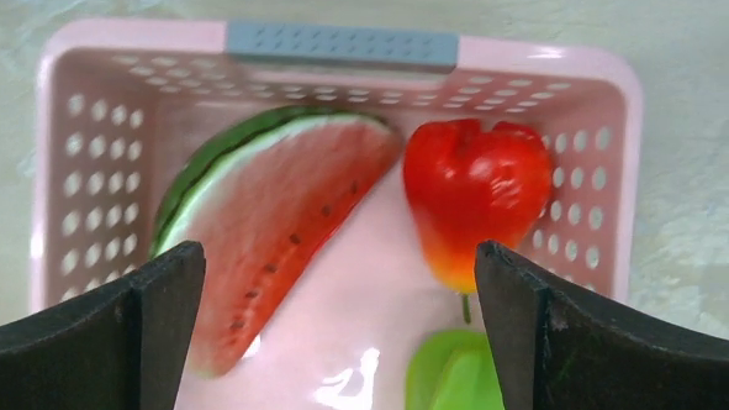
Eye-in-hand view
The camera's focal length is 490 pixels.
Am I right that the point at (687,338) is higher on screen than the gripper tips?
no
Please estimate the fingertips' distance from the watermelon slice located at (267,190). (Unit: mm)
61 mm
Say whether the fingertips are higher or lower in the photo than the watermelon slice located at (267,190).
lower
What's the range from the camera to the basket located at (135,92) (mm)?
208 mm
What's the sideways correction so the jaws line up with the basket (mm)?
left: 88 mm
